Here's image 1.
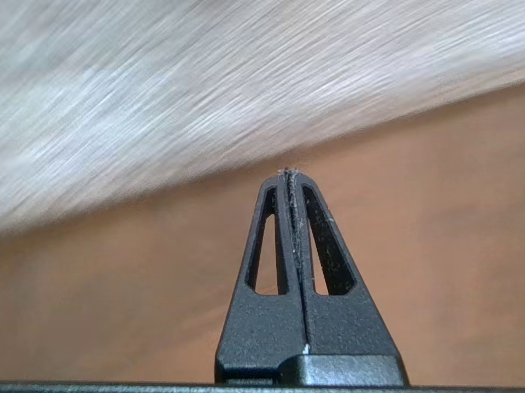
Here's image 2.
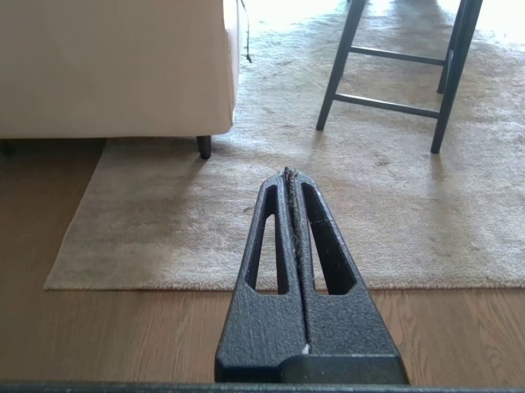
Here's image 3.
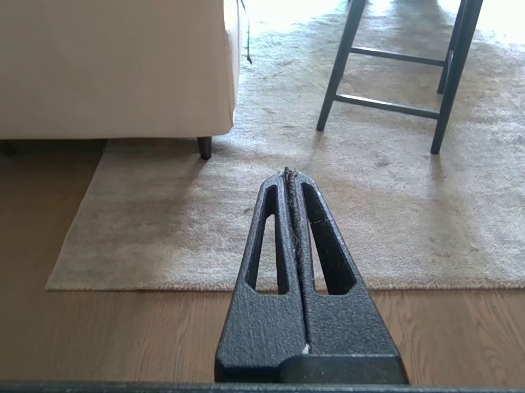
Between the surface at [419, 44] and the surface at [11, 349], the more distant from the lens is the surface at [419, 44].
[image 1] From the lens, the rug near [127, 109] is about 28 cm away.
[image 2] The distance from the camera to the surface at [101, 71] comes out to 82 cm.
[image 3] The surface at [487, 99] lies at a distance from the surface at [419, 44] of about 45 cm.
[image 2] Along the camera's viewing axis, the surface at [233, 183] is 103 cm out.
